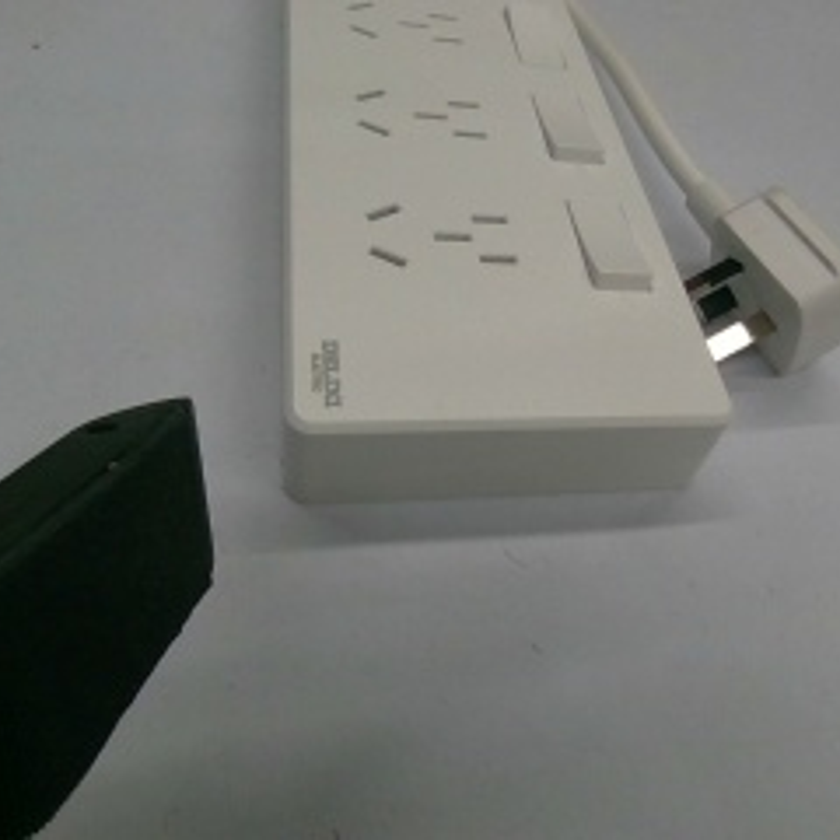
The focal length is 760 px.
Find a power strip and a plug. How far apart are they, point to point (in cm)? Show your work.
Power strip: pixel (498, 362), depth ≈ 14.6 cm
Plug: pixel (789, 285), depth ≈ 16.8 cm
Offset in the image plane ≈ 6.6 cm
Depth offset = 16.8 − 14.6 = 2.2 cm
Distance = √(offset in the image plane² + depth offset²) = √(6.6² + 2.2²) = 7.0 cm
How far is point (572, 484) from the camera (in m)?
0.16
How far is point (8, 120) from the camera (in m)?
0.19
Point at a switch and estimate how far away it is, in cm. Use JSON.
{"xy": [617, 267], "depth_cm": 16.4}
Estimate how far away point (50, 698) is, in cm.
6.4
